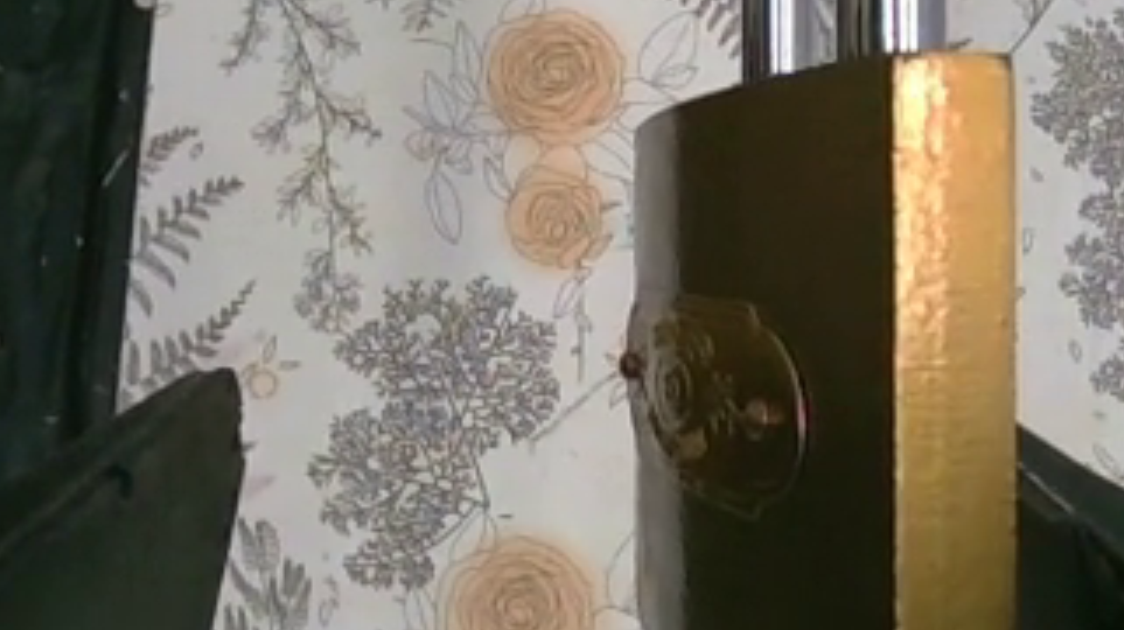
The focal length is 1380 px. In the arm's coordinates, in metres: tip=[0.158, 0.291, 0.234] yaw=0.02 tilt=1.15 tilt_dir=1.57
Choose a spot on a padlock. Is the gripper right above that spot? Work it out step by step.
Padlock: pixel (821, 365)
Going straight down, the gripper lands at: (533, 524)
Offset right in the image ~ 0.016 m
Offset up in the image ~ -0.005 m (measured in the arm's xy plane; from this camera angle, the point appears above the landing spot)
Image right, in the arm's axes = (cos(yaw), sin(yaw)) = (cos(0.02), sin(0.02)) = (1.000, 0.020)
Image up, in the arm's axes = (-sin(yaw), cos(yaw)) = (-0.020, 1.000)
Move = offset right * image right + offset up * image up = 0.016 * (1.000, 0.020) + (-0.005) * (-0.020, 1.000) = (0.016, -0.005) m
Goal = tip + move = (0.158, 0.291) + (0.016, -0.005) = (0.174, 0.286) m
Distance to move = sqrt(0.016**2 + (-0.005)**2) = 0.017 m
Lined up (within 0.02 m)? 0.017 < 0.02, so yes
